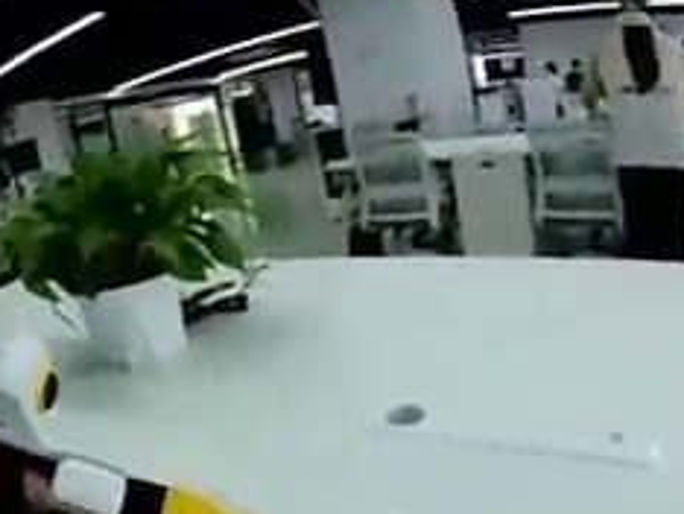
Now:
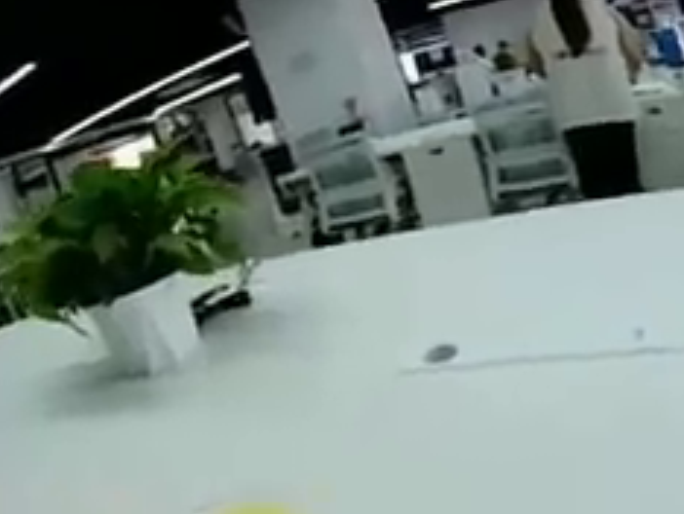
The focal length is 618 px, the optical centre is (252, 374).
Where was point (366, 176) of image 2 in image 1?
[413, 178]
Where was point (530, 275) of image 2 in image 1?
[530, 336]
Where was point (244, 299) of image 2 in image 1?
[240, 303]
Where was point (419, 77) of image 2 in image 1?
[487, 82]
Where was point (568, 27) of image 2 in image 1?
[637, 62]
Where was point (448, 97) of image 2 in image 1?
[511, 109]
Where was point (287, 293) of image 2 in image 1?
[287, 304]
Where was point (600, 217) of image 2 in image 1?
[622, 281]
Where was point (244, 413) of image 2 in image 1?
[200, 437]
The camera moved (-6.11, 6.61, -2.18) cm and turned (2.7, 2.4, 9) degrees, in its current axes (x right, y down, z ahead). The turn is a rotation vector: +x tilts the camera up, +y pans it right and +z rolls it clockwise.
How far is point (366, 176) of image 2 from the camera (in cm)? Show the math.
Match in image 1: (413, 178)
Lens distortion: too large to triangulate
Depth by eye ≈ 333.9 cm
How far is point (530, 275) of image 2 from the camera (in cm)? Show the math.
Match in image 1: (530, 336)
Lens distortion: too large to triangulate
Depth by eye ≈ 75.2 cm
